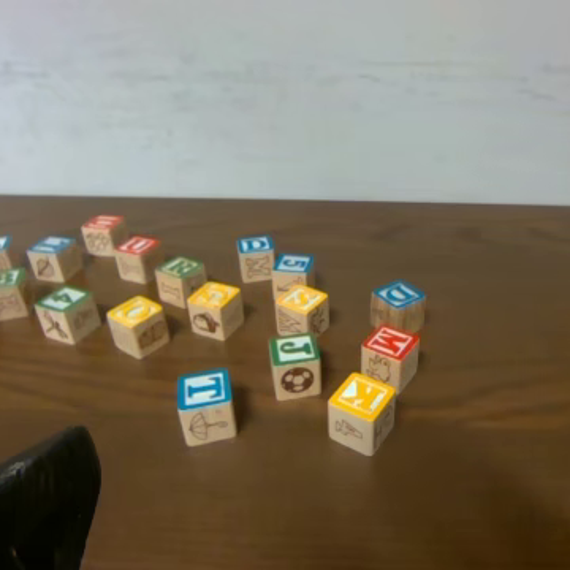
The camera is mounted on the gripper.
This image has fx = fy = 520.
Prompt: Does the blue-lettered cube at <205, 409> have a width larger than 5 centimeters?
Response: nope

Prompt: Keeping the yellow block at <363, 396> where it is, which way must the blue-lettered cube at <205, 409> be moved to reach it, right or left?
Response: right

